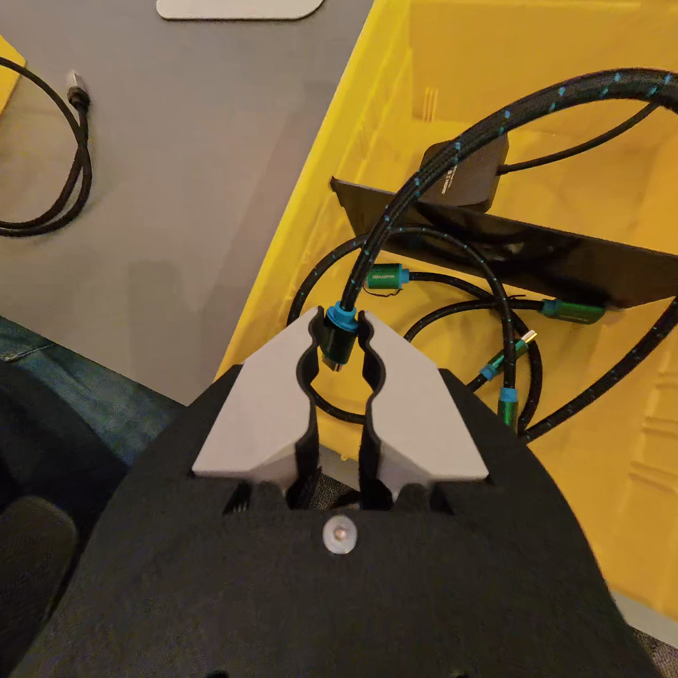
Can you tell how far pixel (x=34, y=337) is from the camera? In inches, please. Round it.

Roughly 14 inches.

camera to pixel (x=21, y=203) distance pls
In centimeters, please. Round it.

Roughly 35 centimeters.

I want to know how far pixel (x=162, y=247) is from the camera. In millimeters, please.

Roughly 294 millimeters.

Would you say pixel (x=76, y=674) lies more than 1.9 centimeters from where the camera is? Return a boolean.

True

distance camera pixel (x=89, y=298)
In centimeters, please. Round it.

Roughly 30 centimeters.

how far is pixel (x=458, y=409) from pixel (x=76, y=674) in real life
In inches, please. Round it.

Roughly 3 inches.

